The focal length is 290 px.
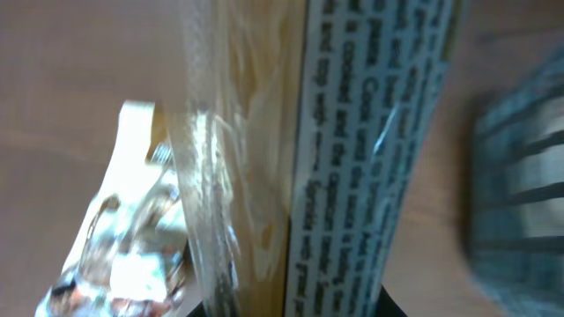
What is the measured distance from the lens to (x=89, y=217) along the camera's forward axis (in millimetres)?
322

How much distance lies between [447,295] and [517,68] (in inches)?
12.57

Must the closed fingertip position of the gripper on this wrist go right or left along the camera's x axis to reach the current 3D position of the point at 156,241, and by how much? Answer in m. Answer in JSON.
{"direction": "left", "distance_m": 0.125}

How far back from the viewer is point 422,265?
0.32 metres

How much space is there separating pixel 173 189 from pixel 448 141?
335mm

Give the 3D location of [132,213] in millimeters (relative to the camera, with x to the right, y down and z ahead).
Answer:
(-156, 56, 292)

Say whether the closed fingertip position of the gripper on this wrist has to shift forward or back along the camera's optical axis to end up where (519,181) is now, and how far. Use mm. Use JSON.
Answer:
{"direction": "forward", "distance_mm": 123}

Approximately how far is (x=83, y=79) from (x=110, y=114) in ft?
0.23

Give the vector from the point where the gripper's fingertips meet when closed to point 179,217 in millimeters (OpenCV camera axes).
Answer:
(-112, 30, 212)

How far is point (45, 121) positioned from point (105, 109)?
0.08 meters

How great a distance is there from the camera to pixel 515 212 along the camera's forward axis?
0.22 m

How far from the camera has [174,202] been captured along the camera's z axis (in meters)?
0.30

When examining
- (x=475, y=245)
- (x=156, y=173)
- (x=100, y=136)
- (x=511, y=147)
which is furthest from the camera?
(x=100, y=136)

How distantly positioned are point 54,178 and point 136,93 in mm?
142

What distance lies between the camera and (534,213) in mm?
198

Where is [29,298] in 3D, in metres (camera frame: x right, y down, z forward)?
(-0.274, 0.150, 0.305)

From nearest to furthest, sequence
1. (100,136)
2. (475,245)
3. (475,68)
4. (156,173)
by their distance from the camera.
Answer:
1. (475,245)
2. (156,173)
3. (100,136)
4. (475,68)

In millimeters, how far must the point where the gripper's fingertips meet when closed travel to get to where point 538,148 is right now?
215

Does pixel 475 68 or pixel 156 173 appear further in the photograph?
pixel 475 68

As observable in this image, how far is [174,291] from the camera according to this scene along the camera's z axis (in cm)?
27.3

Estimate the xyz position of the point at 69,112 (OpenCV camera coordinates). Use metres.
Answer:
(-0.282, -0.061, 0.371)

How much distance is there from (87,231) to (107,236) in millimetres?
44

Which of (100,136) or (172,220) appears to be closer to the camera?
(172,220)

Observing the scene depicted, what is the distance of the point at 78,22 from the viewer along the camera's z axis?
0.41 m

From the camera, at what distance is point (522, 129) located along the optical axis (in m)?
0.22

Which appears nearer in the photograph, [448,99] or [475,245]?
[475,245]

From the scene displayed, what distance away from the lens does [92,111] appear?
0.37 m
